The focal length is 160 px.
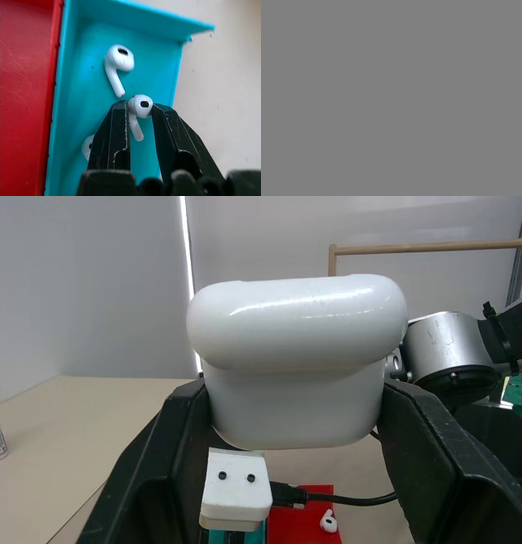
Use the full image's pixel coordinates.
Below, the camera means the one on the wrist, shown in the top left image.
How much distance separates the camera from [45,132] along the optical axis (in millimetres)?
79

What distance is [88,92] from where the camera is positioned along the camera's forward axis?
10.6 centimetres

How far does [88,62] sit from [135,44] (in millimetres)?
33

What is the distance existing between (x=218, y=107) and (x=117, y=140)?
0.348ft

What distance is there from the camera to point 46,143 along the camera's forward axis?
0.080 metres

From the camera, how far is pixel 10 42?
0.094 m

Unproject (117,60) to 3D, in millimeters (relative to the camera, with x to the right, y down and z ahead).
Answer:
(-6, -22, 99)

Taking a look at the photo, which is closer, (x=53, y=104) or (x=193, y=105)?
(x=53, y=104)

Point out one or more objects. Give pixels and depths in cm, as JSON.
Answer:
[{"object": "teal tray", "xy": [73, 102], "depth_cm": 10.5}, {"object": "earbud", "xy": [140, 107], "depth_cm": 9.4}]

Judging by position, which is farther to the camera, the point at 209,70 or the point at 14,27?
the point at 209,70

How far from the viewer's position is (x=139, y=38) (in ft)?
0.355

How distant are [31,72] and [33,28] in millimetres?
26

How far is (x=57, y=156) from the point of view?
91 mm

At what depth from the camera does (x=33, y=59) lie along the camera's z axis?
0.098 meters

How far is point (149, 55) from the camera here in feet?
0.367

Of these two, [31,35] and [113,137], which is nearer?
[113,137]

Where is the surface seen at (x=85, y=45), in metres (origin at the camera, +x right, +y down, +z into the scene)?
(-0.026, -0.032, 0.101)

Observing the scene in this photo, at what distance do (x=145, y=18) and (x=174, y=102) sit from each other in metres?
0.062
